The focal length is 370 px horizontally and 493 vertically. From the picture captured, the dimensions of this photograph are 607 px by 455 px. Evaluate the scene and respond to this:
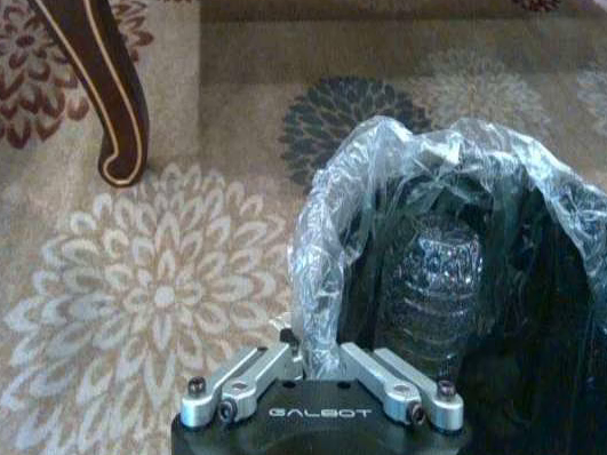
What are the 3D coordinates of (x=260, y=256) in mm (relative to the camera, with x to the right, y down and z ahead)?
(-76, 36, 642)

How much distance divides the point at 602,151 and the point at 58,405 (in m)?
1.14

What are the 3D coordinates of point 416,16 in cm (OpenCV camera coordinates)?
(32.9, -46.2, 107.7)

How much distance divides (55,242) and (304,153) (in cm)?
47.1

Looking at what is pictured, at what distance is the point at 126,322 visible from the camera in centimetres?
56.1

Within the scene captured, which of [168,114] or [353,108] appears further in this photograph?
[353,108]

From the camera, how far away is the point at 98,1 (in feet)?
1.61

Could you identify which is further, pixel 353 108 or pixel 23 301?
pixel 353 108

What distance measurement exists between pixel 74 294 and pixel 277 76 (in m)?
0.56

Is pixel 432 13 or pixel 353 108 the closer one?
pixel 353 108

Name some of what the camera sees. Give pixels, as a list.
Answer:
- clear bottle (433, 292)

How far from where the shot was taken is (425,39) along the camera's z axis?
1023mm

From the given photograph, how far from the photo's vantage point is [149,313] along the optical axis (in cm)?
57.1

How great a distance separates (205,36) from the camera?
3.044ft

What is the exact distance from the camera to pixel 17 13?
0.90 meters

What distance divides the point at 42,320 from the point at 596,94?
1285 millimetres

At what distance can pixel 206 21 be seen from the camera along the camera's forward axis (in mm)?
962

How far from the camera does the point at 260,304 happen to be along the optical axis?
60.0cm
